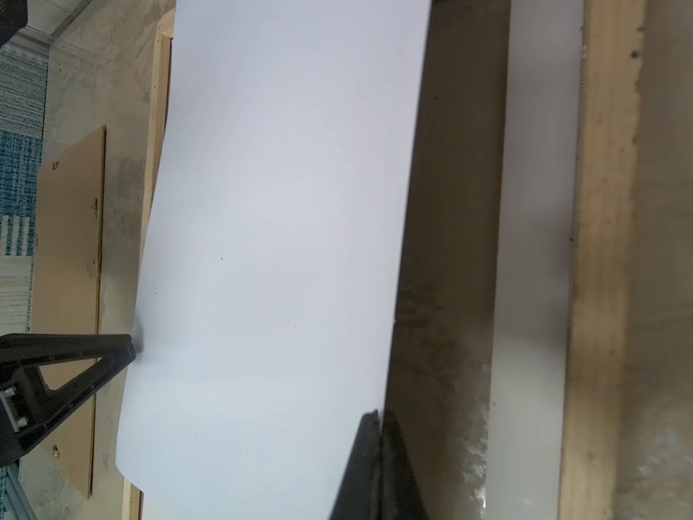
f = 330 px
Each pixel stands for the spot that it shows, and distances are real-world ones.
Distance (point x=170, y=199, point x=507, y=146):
21.9 cm.
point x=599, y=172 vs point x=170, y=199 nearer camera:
Point x=599, y=172.
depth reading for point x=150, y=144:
29.1 cm.
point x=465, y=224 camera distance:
13.9 cm.
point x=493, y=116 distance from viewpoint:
13.2 cm.
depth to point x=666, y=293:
9.8 cm.
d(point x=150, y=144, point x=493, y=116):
27.8 cm.
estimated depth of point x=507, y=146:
12.9 cm.
